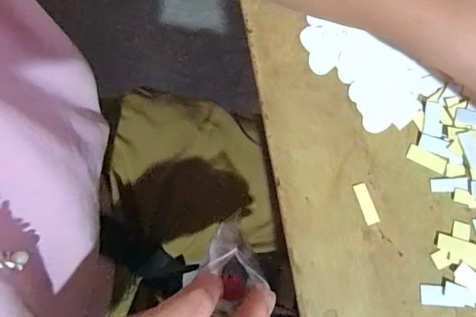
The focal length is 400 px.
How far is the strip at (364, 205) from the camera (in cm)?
28.3
